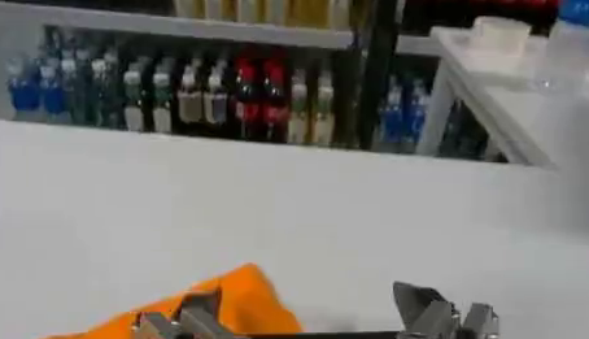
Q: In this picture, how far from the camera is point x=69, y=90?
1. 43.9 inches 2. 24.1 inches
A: 1.
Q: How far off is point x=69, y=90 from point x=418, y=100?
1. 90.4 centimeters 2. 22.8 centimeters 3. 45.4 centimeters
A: 1.
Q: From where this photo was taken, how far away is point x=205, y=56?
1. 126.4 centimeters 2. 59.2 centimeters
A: 1.
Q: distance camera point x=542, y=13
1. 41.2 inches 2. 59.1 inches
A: 1.
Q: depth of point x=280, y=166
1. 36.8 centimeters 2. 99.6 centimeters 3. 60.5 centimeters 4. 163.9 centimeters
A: 1.
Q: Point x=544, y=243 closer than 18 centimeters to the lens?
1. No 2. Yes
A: 1.
